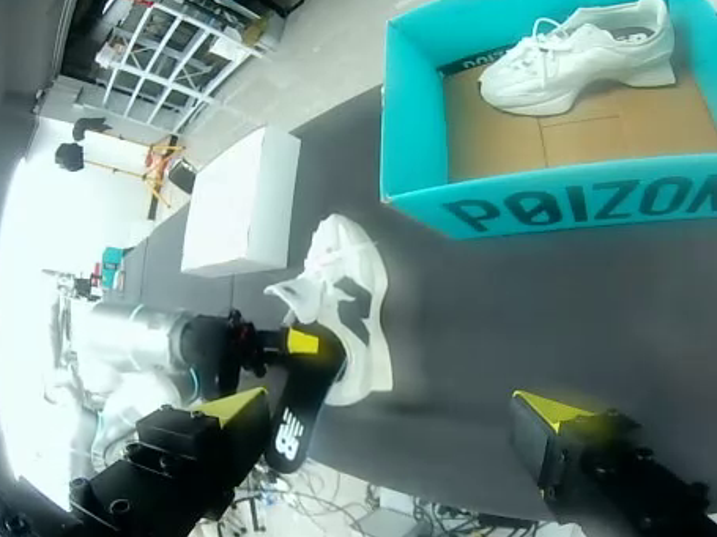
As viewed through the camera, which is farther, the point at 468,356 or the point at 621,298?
the point at 468,356

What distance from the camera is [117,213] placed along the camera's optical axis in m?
3.725

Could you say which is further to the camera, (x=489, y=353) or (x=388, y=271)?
(x=388, y=271)

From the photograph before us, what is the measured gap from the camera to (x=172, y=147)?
421.8 cm

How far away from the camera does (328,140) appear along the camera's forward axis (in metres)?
0.638

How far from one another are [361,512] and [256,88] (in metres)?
3.529

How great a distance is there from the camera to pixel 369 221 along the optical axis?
53.3cm

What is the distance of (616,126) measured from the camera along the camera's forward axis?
289 mm

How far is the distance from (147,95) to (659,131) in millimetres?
5493

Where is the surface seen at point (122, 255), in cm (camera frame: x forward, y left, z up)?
(244.7, 214.1, 12.6)

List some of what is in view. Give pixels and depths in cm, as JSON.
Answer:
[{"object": "sneaker", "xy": [344, 290], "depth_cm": 46.0}, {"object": "shoebox", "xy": [593, 194], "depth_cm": 23.1}]

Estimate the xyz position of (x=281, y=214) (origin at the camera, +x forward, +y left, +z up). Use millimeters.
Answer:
(661, 158, 109)

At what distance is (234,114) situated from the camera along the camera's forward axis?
309.4 centimetres

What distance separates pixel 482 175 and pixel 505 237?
89mm

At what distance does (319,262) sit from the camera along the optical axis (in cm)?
46.9

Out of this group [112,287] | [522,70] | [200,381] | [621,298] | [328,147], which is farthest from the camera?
[112,287]

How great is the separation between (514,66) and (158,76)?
4.431m

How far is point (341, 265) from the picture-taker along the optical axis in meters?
0.472
